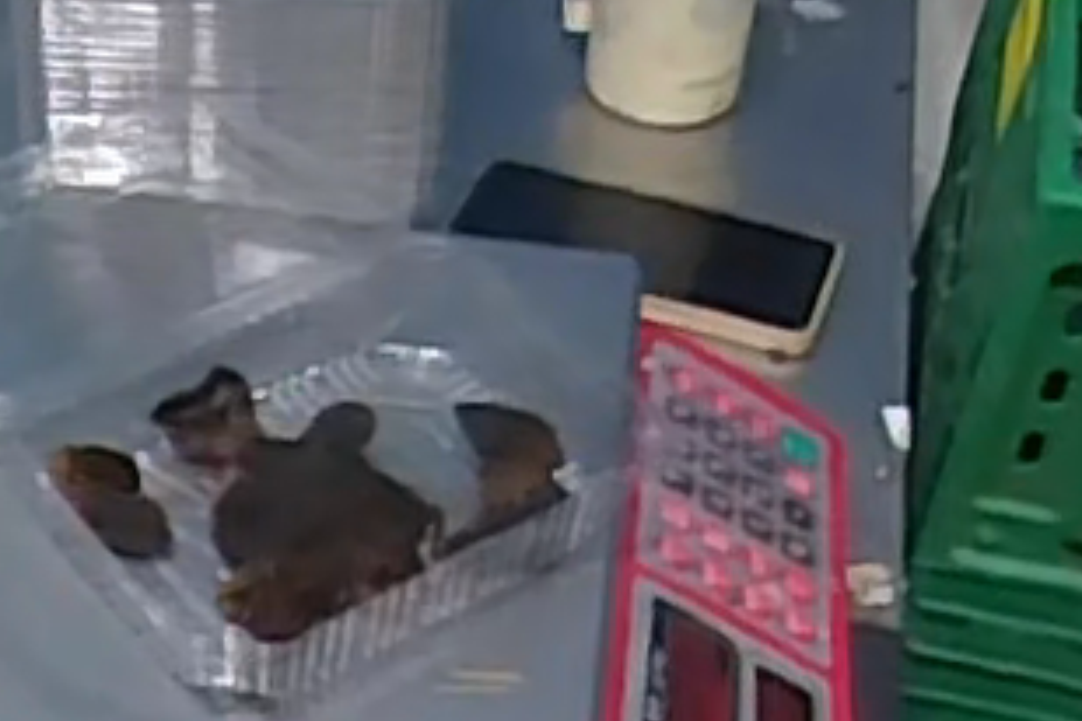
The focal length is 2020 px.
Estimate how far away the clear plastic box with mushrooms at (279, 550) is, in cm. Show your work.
Opposite edges: (145, 631), (556, 424)
True size ≈ 13.7 cm
Size in the image = √((556 - 145)² + (631 - 424)²) = 460 px
Depth = focal length · true size / size in the image = 2020 · 13.7 / 460 = 60.2 cm
